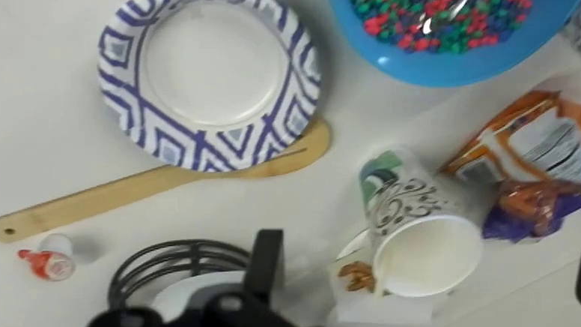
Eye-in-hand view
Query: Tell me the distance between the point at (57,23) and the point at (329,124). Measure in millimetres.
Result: It comes to 213 millimetres.
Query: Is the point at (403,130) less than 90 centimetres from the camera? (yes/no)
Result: yes
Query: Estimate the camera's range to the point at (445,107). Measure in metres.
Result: The depth is 0.468 metres.
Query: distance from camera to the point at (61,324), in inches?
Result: 22.2 inches from the camera.
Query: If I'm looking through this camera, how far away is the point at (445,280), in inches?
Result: Roughly 16.4 inches from the viewpoint.
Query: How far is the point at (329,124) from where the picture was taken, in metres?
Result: It's about 0.463 metres away.
